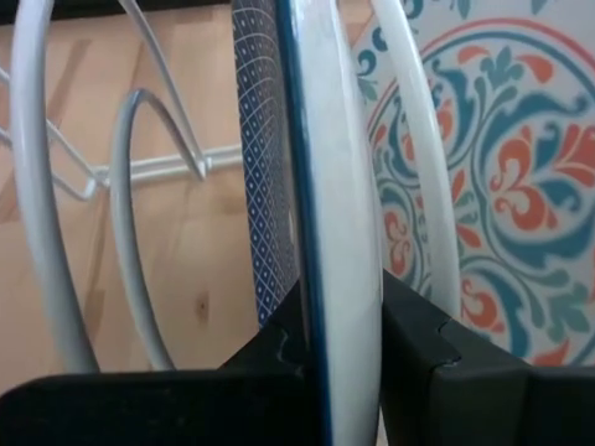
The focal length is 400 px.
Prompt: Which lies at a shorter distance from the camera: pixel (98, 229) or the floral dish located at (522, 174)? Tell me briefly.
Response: The floral dish located at (522, 174), I think.

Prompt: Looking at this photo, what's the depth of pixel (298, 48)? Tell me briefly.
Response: Depth: 76mm.

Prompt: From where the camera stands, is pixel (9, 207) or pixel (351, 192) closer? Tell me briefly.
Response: Pretty sure it's pixel (351, 192).

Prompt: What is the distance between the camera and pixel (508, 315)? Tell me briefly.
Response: Pixel (508, 315) sits about 127mm away.

